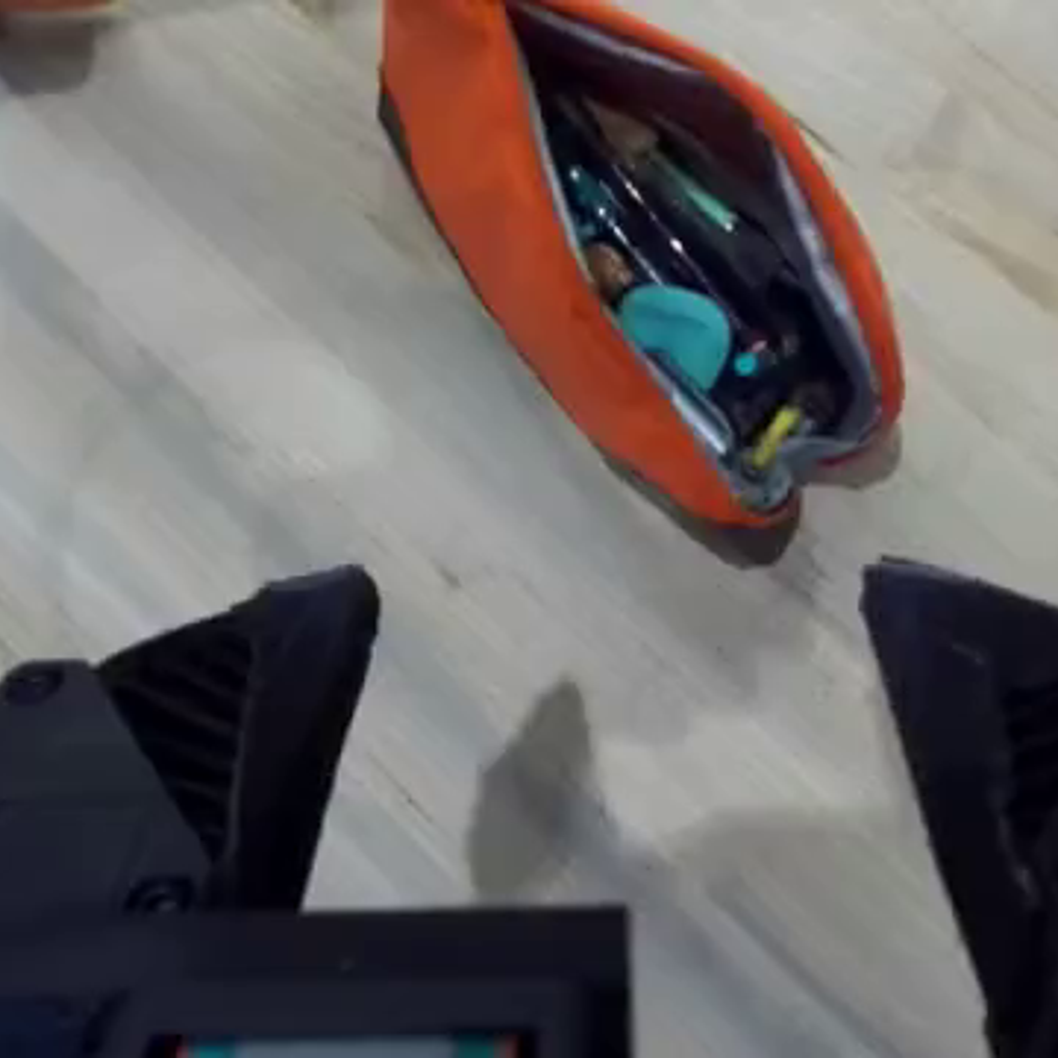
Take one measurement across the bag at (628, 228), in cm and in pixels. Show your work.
Physical size ≈ 10.4 cm
Edges: (500, 325), (784, 112)
Apparent size = √((784 - 500)² + (325 - 112)²) = 355 px
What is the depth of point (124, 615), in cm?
38.5
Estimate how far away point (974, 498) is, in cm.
36.6
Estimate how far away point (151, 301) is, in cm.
41.0
